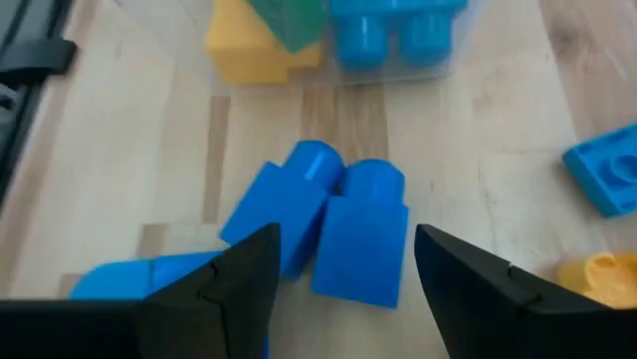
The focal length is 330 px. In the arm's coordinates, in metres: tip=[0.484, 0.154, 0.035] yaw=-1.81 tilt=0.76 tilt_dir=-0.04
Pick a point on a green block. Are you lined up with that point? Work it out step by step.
Green block: pixel (295, 18)
Spot straight below the gripper: (353, 242)
Gap right in the image ~ -0.023 m
Gap up in the image ~ 0.102 m
Image right, in the arm's axes = (cos(yaw), sin(yaw)) = (cos(-1.81), sin(-1.81)) = (-0.237, -0.972)
Image up, in the arm's axes = (-sin(yaw), cos(yaw)) = (0.972, -0.237)
Move = gap right * image right + gap up * image up = -0.023 * (-0.237, -0.972) + 0.102 * (0.972, -0.237) = (0.105, -0.002) m
Target = tip + move = (0.484, 0.154) + (0.105, -0.002) = (0.589, 0.152) m
Distance to move = sqrt(0.105**2 + (-0.002)**2) = 0.105 m
Lined up (within 0.02 m)? 0.105 >= 0.02, so no
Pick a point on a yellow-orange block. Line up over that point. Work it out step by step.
Yellow-orange block: pixel (253, 60)
Spot straight below the gripper: (353, 242)
Gap right in the image ~ -0.049 m
Gap up in the image ~ 0.097 m
Image right, in the arm's axes = (cos(yaw), sin(yaw)) = (cos(-1.81), sin(-1.81)) = (-0.237, -0.972)
Image up, in the arm's axes = (-sin(yaw), cos(yaw)) = (0.972, -0.237)
Move = gap right * image right + gap up * image up = -0.049 * (-0.237, -0.972) + 0.097 * (0.972, -0.237) = (0.106, 0.025) m
Target = tip + move = (0.484, 0.154) + (0.106, 0.025) = (0.590, 0.179) m
Distance to move = sqrt(0.106**2 + 0.025**2) = 0.109 m
Lined up already (within 0.02 m)? 0.109 >= 0.02, so no
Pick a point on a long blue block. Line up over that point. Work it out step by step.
Long blue block: pixel (368, 19)
Spot straight below the gripper: (353, 242)
Gap right in the image ~ 0.011 m
Gap up in the image ~ 0.101 m
Image right, in the arm's axes = (cos(yaw), sin(yaw)) = (cos(-1.81), sin(-1.81)) = (-0.237, -0.972)
Image up, in the arm's axes = (-sin(yaw), cos(yaw)) = (0.972, -0.237)
Move = gap right * image right + gap up * image up = 0.011 * (-0.237, -0.972) + 0.101 * (0.972, -0.237) = (0.096, -0.035) m
Target = tip + move = (0.484, 0.154) + (0.096, -0.035) = (0.580, 0.119) m
Distance to move = sqrt(0.096**2 + (-0.035)**2) = 0.102 m
Lined up already (within 0.02 m)? 0.102 >= 0.02, so no
